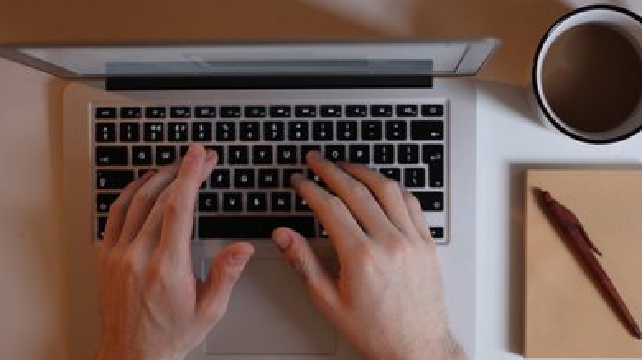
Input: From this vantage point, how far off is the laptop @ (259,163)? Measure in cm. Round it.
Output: 59 centimeters
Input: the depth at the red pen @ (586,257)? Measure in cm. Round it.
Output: 60 centimeters
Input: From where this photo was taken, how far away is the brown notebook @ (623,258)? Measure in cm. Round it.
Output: 61 centimeters
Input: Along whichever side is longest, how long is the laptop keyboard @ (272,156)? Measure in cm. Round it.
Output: 27 centimeters
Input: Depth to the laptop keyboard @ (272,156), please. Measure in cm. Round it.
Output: 59 centimeters
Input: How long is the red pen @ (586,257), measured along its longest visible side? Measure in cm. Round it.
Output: 14 centimeters
